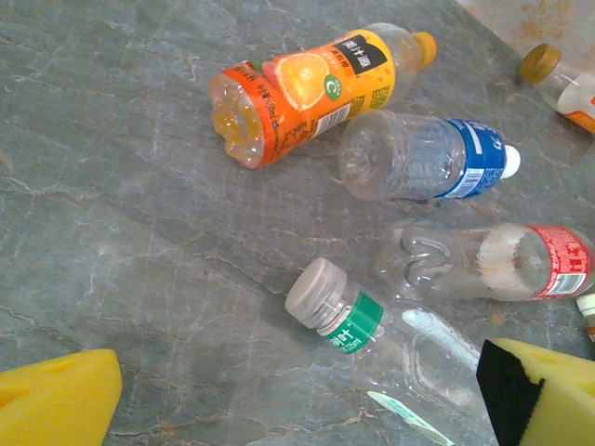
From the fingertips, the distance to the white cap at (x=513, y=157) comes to 11.8 inches.
